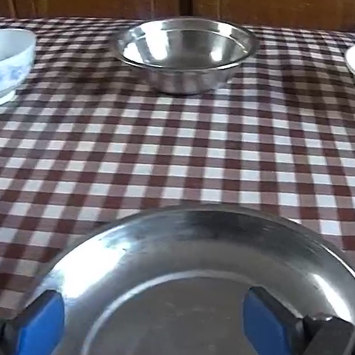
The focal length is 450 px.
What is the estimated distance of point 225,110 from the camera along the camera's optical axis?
1.500 feet

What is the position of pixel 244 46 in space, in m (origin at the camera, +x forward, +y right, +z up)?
(0.501, 0.079, 0.153)

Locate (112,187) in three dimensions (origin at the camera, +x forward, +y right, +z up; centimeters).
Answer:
(36.5, -5.4, -0.8)

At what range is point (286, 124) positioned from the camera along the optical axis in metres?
0.437

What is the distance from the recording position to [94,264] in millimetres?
278

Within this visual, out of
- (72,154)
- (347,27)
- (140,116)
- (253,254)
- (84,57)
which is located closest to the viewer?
(253,254)

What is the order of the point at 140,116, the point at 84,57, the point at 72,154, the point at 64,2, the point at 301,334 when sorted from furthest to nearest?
1. the point at 64,2
2. the point at 84,57
3. the point at 140,116
4. the point at 72,154
5. the point at 301,334

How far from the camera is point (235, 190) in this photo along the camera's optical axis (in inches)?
14.00

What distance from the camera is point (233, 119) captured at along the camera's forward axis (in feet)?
1.453

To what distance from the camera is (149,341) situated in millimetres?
250

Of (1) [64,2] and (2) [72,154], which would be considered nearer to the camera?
(2) [72,154]

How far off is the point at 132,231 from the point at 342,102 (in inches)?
12.10

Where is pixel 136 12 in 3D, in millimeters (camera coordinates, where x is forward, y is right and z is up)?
(850, -80, 332)

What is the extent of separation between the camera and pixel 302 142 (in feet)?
1.351

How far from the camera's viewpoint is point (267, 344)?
0.104m

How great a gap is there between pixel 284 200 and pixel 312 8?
1.847ft

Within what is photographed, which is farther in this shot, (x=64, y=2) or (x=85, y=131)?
(x=64, y=2)

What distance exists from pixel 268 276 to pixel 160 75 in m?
0.260

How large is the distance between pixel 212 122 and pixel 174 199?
0.123 m

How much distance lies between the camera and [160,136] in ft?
1.386

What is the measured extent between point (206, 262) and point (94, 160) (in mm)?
156

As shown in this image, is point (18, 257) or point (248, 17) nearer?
point (18, 257)

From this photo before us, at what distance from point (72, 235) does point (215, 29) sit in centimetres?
33.1
